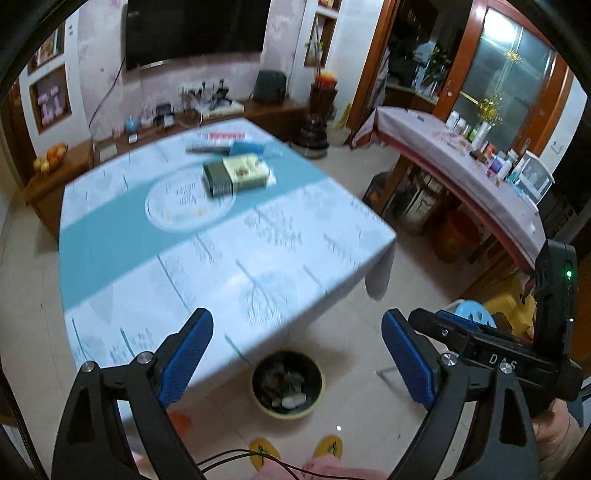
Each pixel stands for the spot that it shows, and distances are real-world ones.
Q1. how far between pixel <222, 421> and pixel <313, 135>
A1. Approx. 1.96 m.

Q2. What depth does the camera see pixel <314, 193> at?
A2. Approx. 0.50 m.

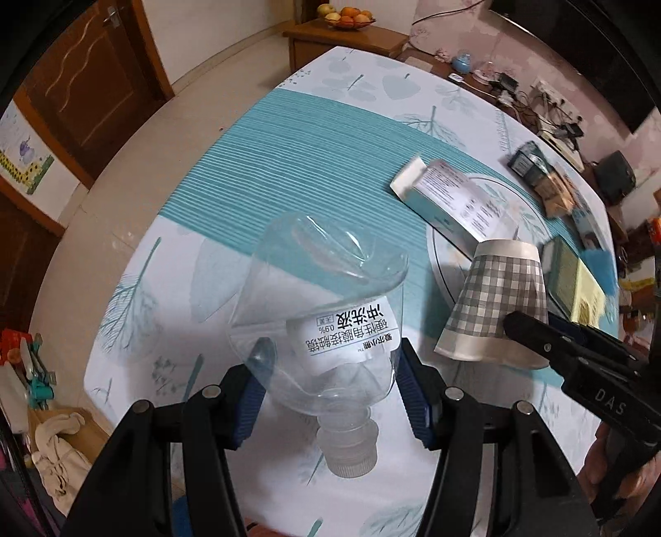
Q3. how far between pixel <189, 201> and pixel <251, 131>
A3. Approx. 0.10 m.

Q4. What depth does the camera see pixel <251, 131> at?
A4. Approx. 0.23 m.

